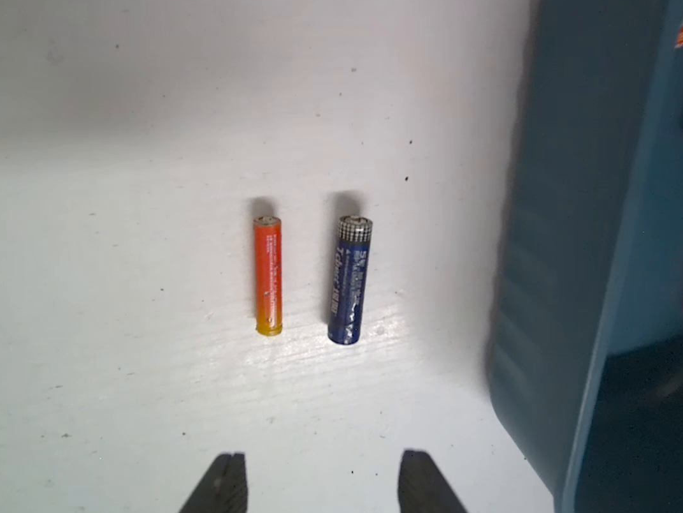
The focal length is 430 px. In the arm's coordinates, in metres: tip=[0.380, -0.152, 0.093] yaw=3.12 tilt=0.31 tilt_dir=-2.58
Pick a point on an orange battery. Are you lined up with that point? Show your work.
Orange battery: pixel (269, 275)
Going straight down, the gripper lands at: (277, 314)
Gap right in the image ≈ -0.002 m
Gap up in the image ≈ 0.015 m
Image right, in the arm's axes = (cos(yaw), sin(yaw)) = (cos(3.12), sin(3.12)) = (-1.000, 0.022)
Image up, in the arm's axes = (-sin(yaw), cos(yaw)) = (-0.022, -1.000)
Move = gap right * image right + gap up * image up = -0.002 * (-1.000, 0.022) + 0.015 * (-0.022, -1.000) = (0.002, -0.015) m
Target = tip + move = (0.380, -0.152) + (0.002, -0.015) = (0.382, -0.167) m
Length of the move = sqrt(0.002^2 + (-0.015)^2) = 0.015 m
Lined up (within 0.02 m)? 0.015 < 0.02, so yes
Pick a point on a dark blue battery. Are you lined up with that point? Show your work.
Dark blue battery: pixel (349, 281)
Going straight down, the gripper lands at: (277, 314)
Gap right in the image ≈ 0.027 m
Gap up in the image ≈ 0.012 m
Image right, in the arm's axes = (cos(yaw), sin(yaw)) = (cos(3.12), sin(3.12)) = (-1.000, 0.022)
Image up, in the arm's axes = (-sin(yaw), cos(yaw)) = (-0.022, -1.000)
Move = gap right * image right + gap up * image up = 0.027 * (-1.000, 0.022) + 0.012 * (-0.022, -1.000) = (-0.027, -0.011) m
Target = tip + move = (0.380, -0.152) + (-0.027, -0.011) = (0.353, -0.163) m
Length of the move = sqrt((-0.027)^2 + (-0.011)^2) = 0.029 m
Lined up (within 0.02 m)? 0.029 >= 0.02, so no
